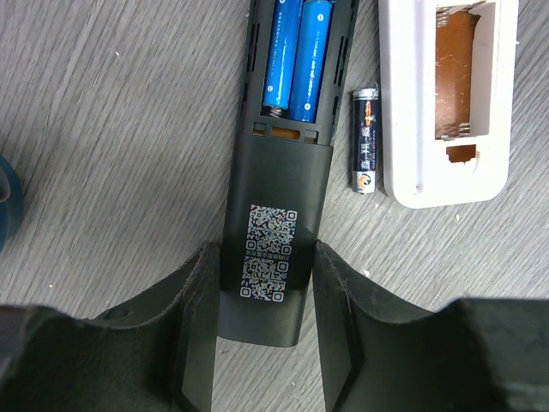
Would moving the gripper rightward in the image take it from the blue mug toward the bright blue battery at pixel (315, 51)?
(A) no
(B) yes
B

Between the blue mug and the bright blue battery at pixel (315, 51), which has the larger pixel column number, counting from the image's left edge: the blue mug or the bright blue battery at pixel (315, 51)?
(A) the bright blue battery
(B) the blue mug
A

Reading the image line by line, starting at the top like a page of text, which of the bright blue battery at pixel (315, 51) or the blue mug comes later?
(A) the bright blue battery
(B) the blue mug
B

